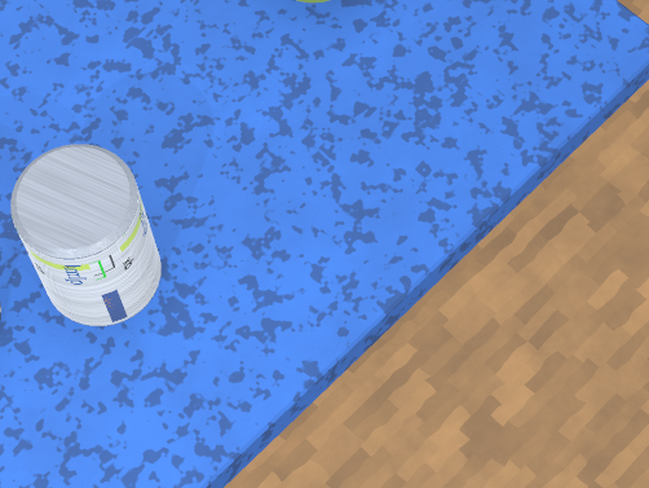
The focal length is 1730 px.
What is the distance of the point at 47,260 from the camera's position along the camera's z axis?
994 mm

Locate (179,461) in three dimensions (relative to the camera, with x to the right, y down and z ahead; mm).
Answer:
(-87, 131, 1041)

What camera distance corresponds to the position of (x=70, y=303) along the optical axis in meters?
1.049

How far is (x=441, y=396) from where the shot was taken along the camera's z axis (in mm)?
1785

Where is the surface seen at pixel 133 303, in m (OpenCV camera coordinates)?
(-0.117, 0.037, 1.064)

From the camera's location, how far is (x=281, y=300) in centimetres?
108.2

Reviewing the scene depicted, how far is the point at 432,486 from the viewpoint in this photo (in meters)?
1.746

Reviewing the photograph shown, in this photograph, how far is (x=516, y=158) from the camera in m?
1.116

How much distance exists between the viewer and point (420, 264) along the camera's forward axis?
1.088 meters

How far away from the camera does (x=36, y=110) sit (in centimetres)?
114.8

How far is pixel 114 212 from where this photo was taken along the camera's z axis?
38.98 inches
